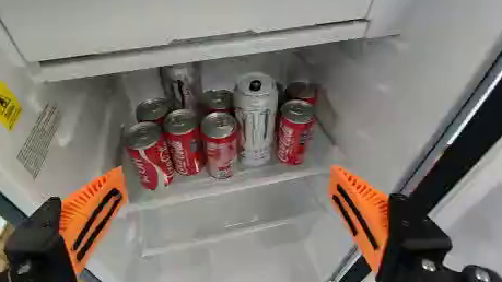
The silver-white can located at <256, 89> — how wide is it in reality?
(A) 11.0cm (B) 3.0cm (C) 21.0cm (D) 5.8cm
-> (D)
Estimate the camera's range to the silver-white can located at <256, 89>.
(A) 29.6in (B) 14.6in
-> (B)
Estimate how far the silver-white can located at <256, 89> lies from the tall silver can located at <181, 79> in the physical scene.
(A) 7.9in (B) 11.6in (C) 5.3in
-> (C)
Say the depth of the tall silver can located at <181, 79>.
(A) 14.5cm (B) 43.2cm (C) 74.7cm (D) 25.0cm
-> (B)
